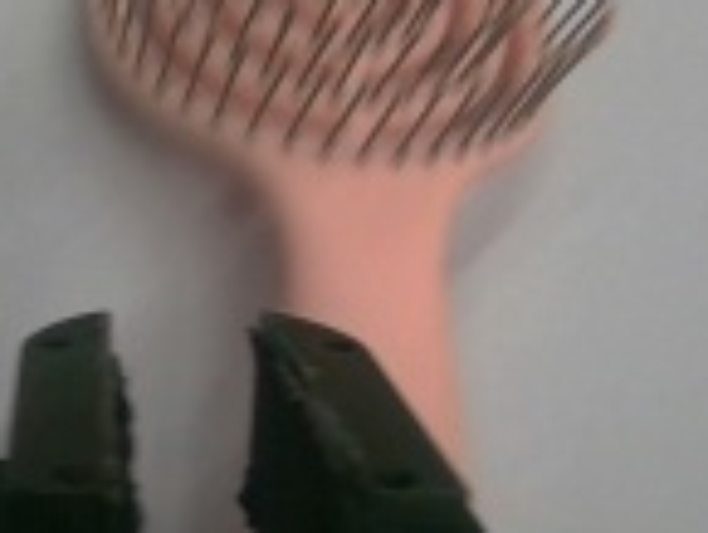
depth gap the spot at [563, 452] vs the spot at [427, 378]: 0.025 metres
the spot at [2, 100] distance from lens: 0.157 metres
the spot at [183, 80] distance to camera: 0.157 metres
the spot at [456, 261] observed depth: 0.170 metres
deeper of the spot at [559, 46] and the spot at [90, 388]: The spot at [559, 46]
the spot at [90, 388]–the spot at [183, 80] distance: 0.077 metres
